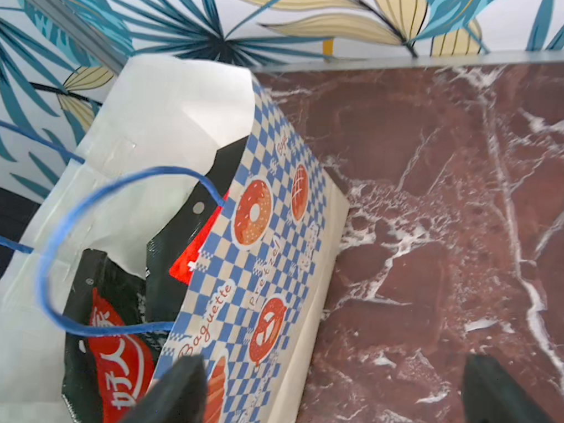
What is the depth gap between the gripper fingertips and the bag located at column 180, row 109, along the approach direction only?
299 mm.
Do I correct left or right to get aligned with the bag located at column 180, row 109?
Left.
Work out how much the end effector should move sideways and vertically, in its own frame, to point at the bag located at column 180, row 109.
157 mm to the left, then 38 mm down.
